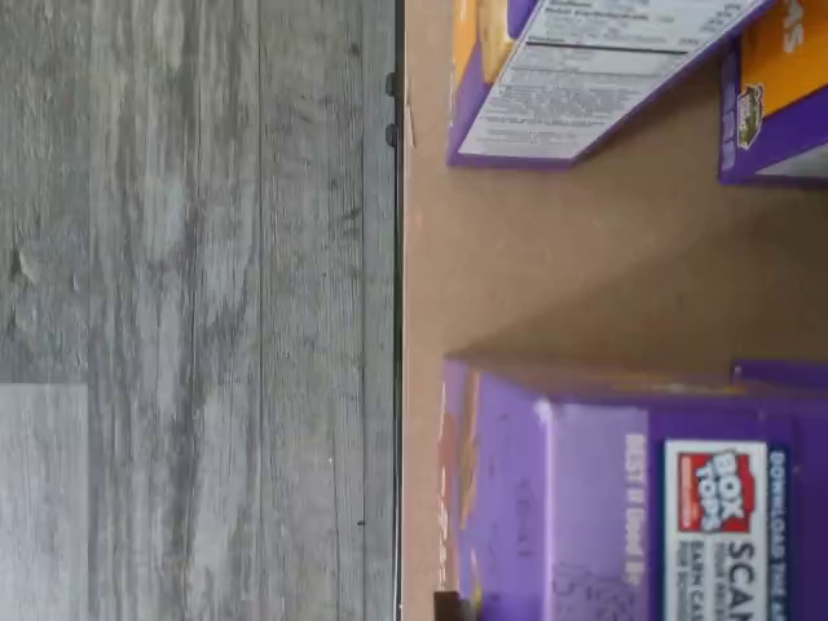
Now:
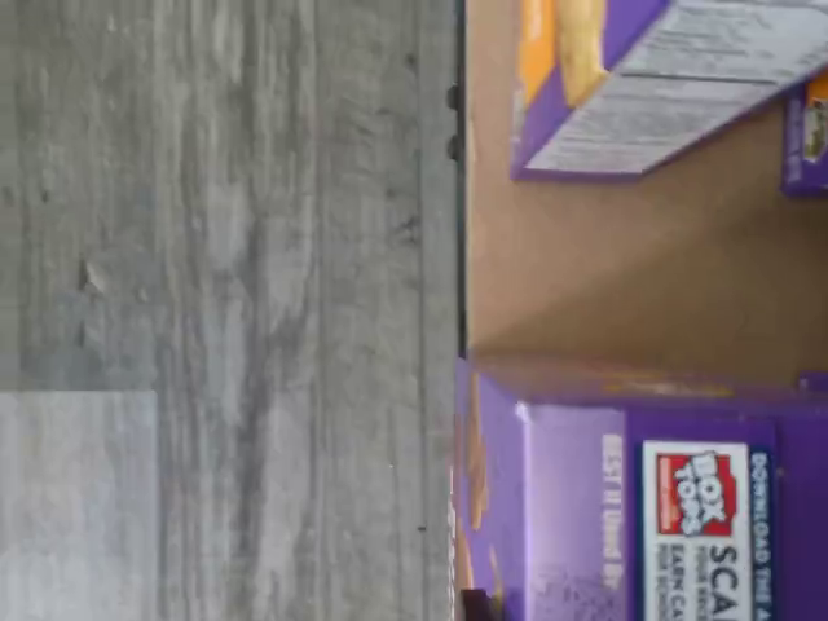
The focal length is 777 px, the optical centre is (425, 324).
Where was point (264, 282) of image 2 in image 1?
[202, 272]
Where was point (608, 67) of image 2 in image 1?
[515, 36]
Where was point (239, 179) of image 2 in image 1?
[178, 167]
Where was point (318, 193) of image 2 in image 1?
[259, 182]
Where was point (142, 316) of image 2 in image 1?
[75, 305]
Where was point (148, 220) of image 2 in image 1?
[82, 207]
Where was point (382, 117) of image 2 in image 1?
[325, 105]
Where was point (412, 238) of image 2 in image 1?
[354, 228]
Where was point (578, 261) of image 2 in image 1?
[515, 250]
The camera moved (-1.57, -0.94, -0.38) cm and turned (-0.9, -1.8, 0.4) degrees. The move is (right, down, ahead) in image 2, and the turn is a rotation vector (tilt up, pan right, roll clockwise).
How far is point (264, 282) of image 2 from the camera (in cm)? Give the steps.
Same point in image 1: (202, 272)
Lens distortion: small
Without the rotation = (202, 272) rotated by (0.9, 1.8, -0.4) degrees = (228, 262)
Parallax in x = 228 − 264 = -36 px
Pixels from centre = 228 − 425 = -197 px
Depth = (focal length × move right − pixels from centre × move ahead) ÷ parallax = (777 × (-1.57) − (-197) × (-0.38)) ÷ (-36) = (-1219.89 − 74.86) ÷ (-36) = -1294.75 ÷ (-36) = 36.0 cm
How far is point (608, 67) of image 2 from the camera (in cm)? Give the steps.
Same point in image 1: (515, 36)
Lens distortion: small
Without the rotation = (515, 36) rotated by (0.9, 1.8, -0.4) degrees = (538, 20)
Parallax in x = 538 − 608 = -70 px
Pixels from centre = 538 − 425 = 113 px
Depth = (focal length × move right − pixels from centre × move ahead) ÷ parallax = (777 × (-1.57) − 113 × (-0.38)) ÷ (-70) = (-1219.89 − (-42.94)) ÷ (-70) = -1176.95 ÷ (-70) = 16.8 cm
